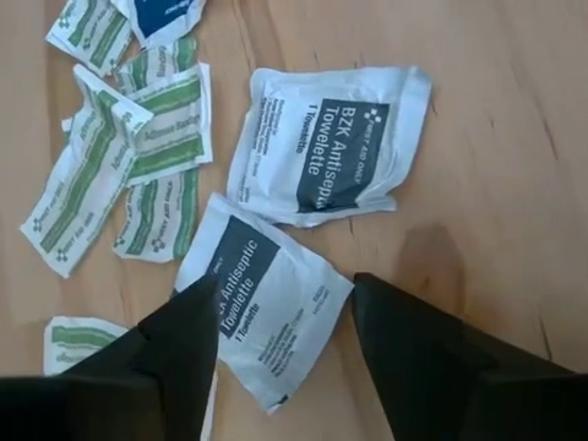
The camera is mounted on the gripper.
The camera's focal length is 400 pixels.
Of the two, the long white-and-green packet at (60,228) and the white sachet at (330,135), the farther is the long white-and-green packet.
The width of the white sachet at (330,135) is 5.0 cm.
